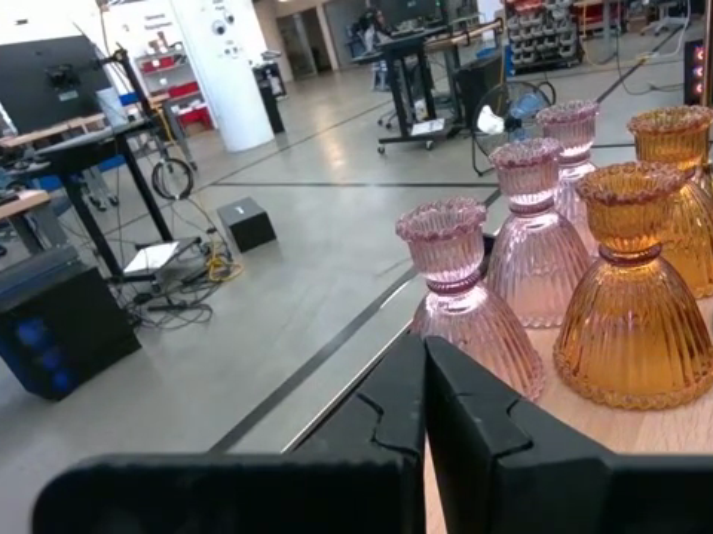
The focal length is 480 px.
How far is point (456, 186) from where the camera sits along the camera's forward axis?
10.248 feet

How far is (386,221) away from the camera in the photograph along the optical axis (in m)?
2.942

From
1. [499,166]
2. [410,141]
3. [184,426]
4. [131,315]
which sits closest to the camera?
[499,166]

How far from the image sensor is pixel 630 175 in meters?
0.190

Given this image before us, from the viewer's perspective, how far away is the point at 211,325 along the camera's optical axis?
242.1cm

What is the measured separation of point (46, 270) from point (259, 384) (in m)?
1.161

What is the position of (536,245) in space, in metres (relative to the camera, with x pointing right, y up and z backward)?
(0.098, 0.012, -0.256)

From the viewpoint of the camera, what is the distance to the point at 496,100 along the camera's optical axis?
321.7cm

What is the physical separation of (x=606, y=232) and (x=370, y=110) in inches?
226.95

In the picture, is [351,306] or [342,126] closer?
[351,306]

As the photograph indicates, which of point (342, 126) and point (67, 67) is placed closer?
point (67, 67)

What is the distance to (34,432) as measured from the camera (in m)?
2.030

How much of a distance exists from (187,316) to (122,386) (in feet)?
1.686

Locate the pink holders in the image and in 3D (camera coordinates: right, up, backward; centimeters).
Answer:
[458,297], at (4.5, -1.3, -20.9)

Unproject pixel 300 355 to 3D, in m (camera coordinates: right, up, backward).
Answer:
(-0.227, -0.365, -1.996)

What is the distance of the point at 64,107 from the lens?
8.861ft

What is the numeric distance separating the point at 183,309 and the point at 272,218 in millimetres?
1110

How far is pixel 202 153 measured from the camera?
19.600ft
